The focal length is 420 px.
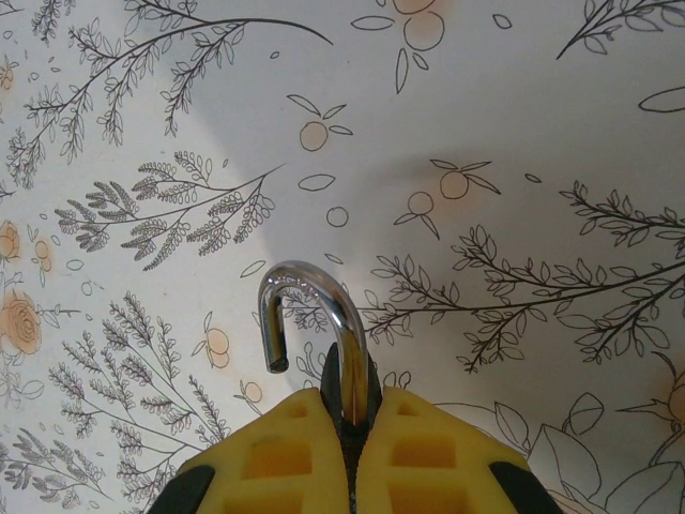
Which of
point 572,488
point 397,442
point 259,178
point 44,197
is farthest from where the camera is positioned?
point 44,197

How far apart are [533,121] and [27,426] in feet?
0.82

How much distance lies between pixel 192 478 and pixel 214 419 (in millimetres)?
87

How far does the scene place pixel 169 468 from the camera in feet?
0.52

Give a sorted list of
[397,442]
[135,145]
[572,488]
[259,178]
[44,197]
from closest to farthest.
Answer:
[397,442], [572,488], [259,178], [135,145], [44,197]

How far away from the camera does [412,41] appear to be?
0.10 metres

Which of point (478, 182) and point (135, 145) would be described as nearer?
point (478, 182)

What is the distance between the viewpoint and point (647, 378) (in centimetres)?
8.5

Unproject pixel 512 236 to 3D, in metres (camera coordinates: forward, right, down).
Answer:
(0.094, 0.037, -0.005)

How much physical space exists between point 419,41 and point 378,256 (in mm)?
52

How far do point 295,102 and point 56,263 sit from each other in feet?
0.43

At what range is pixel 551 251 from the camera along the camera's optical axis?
9.0 centimetres

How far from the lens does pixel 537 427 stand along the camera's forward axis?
9.6 cm

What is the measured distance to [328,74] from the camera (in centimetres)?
10.8

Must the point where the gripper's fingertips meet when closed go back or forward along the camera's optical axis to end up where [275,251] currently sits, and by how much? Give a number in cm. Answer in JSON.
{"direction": "forward", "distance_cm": 2.9}

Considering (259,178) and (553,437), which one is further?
(259,178)

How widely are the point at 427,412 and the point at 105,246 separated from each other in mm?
136

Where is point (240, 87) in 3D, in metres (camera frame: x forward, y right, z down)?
(0.121, -0.031, -0.049)

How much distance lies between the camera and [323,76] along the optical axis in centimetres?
10.9

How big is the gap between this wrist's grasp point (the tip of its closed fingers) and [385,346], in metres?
0.02

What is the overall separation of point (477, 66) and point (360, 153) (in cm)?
3.4

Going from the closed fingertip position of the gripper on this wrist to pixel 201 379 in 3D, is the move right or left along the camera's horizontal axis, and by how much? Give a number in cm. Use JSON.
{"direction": "left", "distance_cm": 5.1}

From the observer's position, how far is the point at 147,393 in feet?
0.52

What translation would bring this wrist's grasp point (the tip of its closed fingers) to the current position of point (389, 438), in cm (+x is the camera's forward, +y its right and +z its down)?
(-2.2, 0.6, -0.5)

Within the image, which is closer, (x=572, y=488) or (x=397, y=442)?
(x=397, y=442)

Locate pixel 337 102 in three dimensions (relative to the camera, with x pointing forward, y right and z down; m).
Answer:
(0.108, -0.002, -0.040)

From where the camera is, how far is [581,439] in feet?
0.30
